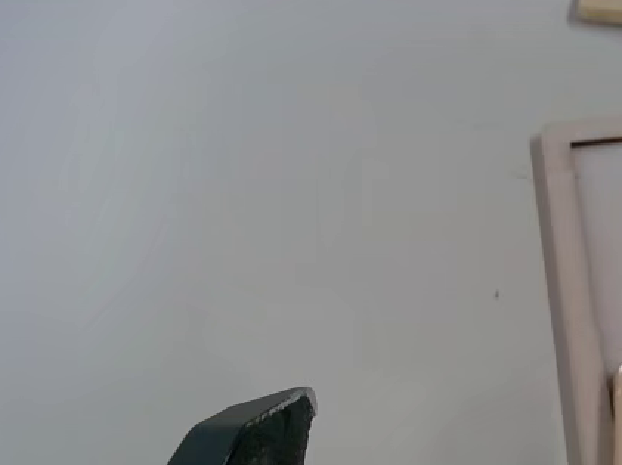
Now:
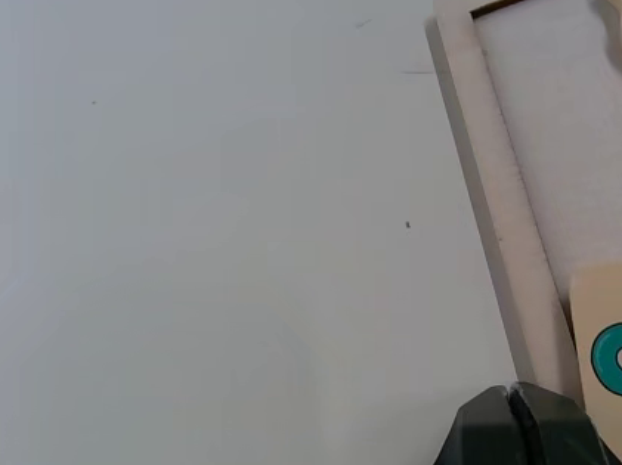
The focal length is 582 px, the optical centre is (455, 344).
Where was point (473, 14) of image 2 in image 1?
[572, 144]
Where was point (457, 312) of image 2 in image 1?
[526, 370]
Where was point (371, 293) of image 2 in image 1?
[461, 341]
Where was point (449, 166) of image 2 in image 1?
[535, 257]
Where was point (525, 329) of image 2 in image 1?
[577, 394]
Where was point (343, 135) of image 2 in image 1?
[454, 212]
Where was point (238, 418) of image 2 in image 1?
[341, 416]
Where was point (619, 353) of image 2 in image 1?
out of view
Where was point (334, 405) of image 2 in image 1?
[421, 421]
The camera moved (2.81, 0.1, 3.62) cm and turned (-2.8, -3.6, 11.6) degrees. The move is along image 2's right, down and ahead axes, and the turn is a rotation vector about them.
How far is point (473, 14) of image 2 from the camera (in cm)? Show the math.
Same point in image 1: (572, 144)
Lens distortion: small
Without the rotation = (572, 144) rotated by (2.8, 3.6, -11.6) degrees = (566, 85)
Disparity in x = 566 - 473 = 93 px
Pixels from centre = 566 - 455 = 111 px
Depth = (focal length · move right - pixels from centre · move ahead) / disparity = (582 · 2.81 - 111 · 3.62) / 93 = (1635.42 - 401.82) / 93 = 1233.6 / 93 = 13.3 cm
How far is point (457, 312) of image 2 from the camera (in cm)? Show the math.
Same point in image 1: (526, 370)
Lens distortion: small
Without the rotation = (526, 370) rotated by (2.8, 3.6, -11.6) degrees = (564, 323)
Disparity in x = 564 - 457 = 107 px
Pixels from centre = 564 - 455 = 109 px
Depth = (focal length · move right - pixels from centre · move ahead) / disparity = (582 · 2.81 - 109 · 3.62) / 107 = (1635.42 - 394.58) / 107 = 1240.84 / 107 = 11.6 cm
